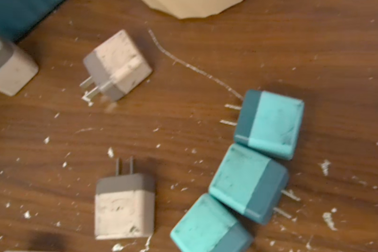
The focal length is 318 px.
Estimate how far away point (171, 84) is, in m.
0.294
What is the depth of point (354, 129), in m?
0.247
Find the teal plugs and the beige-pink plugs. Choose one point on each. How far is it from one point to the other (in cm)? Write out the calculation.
Teal plugs: at (249, 181), depth ~ 22.6 cm
Beige-pink plugs: at (124, 211), depth ~ 24.3 cm
Difference across the image ~ 9.7 cm
Depth difference = 24.3 - 22.6 = 1.7 cm
Distance = sqrt(difference across the image**2 + depth difference**2) = sqrt(9.7**2 + 1.7**2) = 9.8 cm
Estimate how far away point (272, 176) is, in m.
0.224
